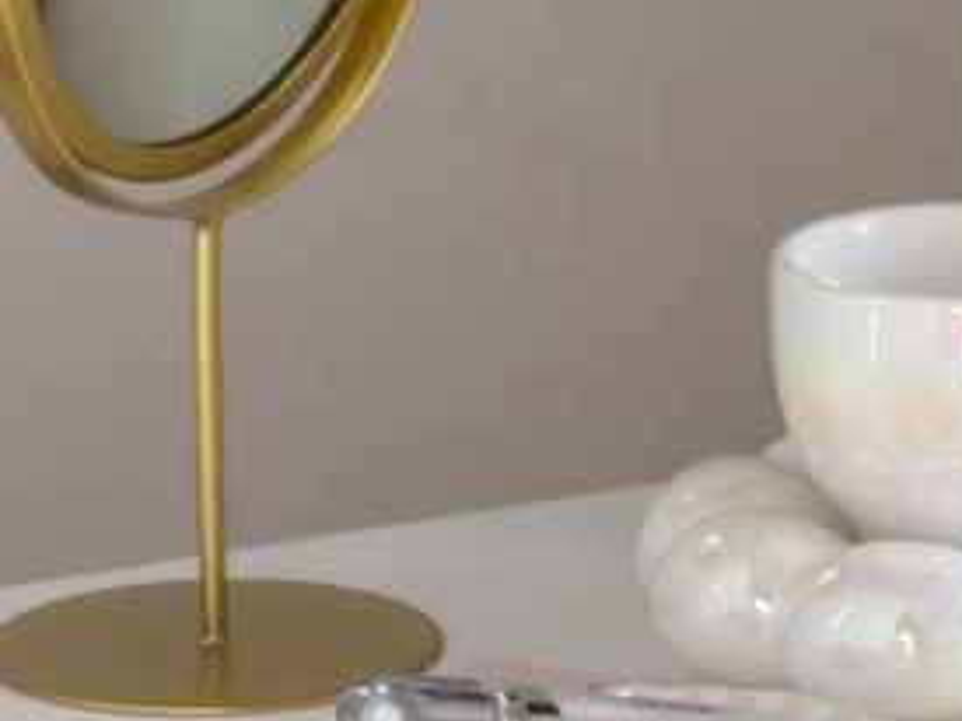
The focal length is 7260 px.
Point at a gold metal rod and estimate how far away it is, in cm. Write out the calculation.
Pixel: (208, 428)
Edges: (204, 215), (211, 645)
Size in pixels = sqrt((211 - 204)^2 + (645 - 215)^2) = 430 px
Physical size: about 9.9 cm
Distance from the camera = focal length * physical size / size in pixels = 7260 * 9.9 / 430 = 167.1 cm
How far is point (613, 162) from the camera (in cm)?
214.0
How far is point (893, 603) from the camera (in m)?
1.58
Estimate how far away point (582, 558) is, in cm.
174.2
